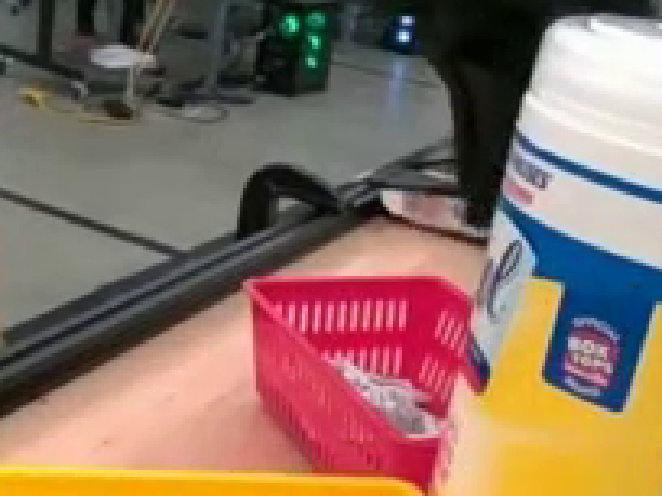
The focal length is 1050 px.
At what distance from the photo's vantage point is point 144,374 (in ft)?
1.700

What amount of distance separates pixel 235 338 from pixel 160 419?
0.105m

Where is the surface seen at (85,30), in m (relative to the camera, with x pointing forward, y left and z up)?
(3.929, 0.935, 0.823)

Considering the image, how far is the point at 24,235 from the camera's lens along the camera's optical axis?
2.342m

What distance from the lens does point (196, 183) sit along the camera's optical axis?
2.877 m

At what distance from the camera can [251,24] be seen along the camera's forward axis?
161.16 inches

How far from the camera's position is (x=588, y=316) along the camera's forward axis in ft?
0.904

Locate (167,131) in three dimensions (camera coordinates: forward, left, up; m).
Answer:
(3.347, 0.532, 0.374)

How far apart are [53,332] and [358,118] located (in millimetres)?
3346

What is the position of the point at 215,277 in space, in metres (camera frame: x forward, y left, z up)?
(0.616, 0.069, -0.017)

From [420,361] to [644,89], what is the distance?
31.2 centimetres

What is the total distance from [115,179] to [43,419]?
240.4 centimetres

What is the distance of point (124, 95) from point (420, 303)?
313.6 centimetres

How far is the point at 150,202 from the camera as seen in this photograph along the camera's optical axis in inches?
105.23

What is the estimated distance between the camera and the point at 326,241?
29.22 inches

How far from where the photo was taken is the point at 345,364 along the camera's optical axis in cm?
53.4

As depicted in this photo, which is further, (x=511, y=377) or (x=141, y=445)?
(x=141, y=445)

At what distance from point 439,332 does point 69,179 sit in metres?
2.344

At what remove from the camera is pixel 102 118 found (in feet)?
11.021

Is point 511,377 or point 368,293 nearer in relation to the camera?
point 511,377
